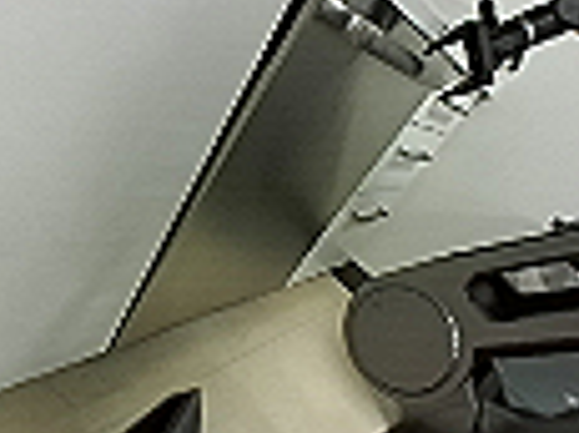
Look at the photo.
Q: Is the point at (511,224) further back in the scene than the point at (118,284)? (yes/no)
A: yes
Q: how far the point at (511,224) from the point at (536,143)
(Unit: meters) A rough figure will do.
A: approximately 0.3 meters
Q: How far apart are the point at (118,284) and the point at (485,219) in real space, point to point in meters? A rough figure will do.
A: approximately 1.3 meters
Q: please estimate depth for the point at (485,219)
(Unit: meters) A rough figure will do.
A: approximately 1.6 meters
Q: Camera-to-point at (536,143) range in meters? A rough figure will do.
A: approximately 1.5 meters
Q: Would you say the point at (264,405) is behind the point at (183,415), depth-wise, from the camera's view? (yes/no)
A: yes
